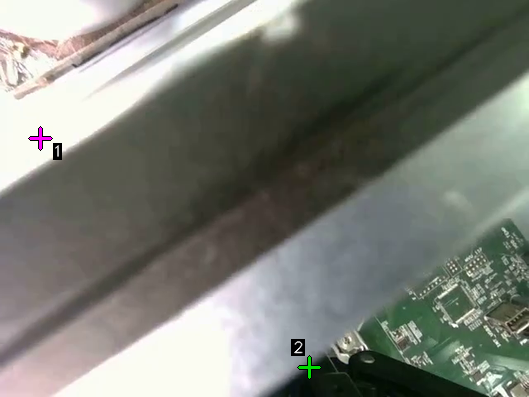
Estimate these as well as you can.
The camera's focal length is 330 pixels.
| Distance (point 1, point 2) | 197 millimetres |
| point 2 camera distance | 102 millimetres |
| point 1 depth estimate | 194 millimetres |
